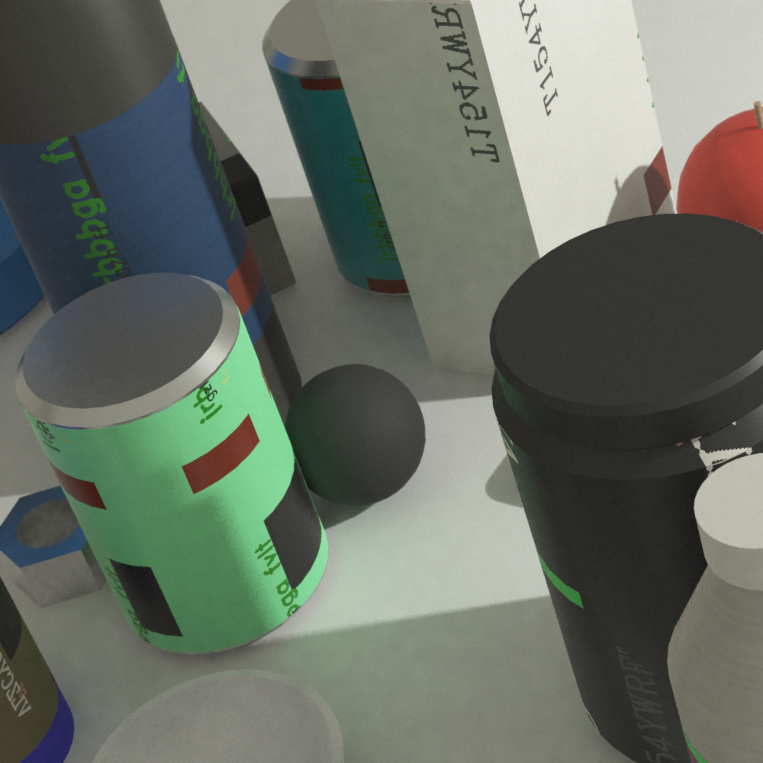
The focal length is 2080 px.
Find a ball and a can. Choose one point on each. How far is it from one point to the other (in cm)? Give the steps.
Ball: at (355, 434), depth: about 69.8 cm
Can: at (175, 461), depth: about 63.8 cm
Gap across the image: about 5.5 cm
Depth gap = 69.8 - 63.8 = 6.0 cm
Distance = sqrt(gap across the image^2 + depth gap^2) = sqrt(5.5^2 + 6.0^2) = 8.1 cm
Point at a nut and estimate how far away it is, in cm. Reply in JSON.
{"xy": [48, 549], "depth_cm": 72.5}
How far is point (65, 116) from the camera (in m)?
0.672
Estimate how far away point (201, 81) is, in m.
0.996
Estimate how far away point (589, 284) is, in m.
0.553
